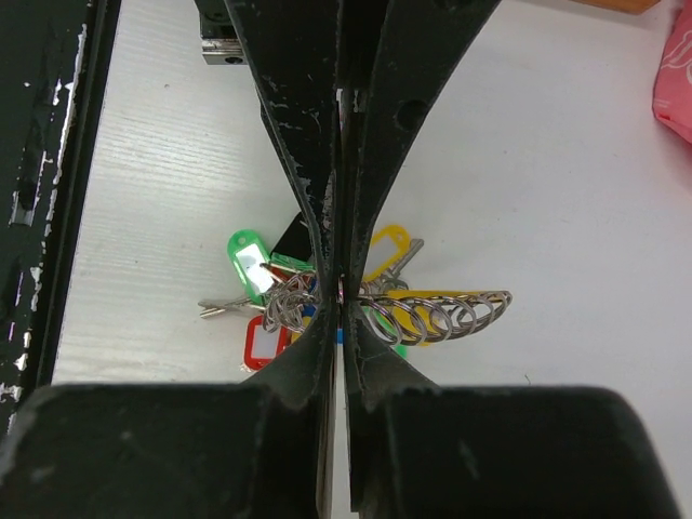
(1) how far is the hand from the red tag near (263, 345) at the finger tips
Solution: ~0.127 metres
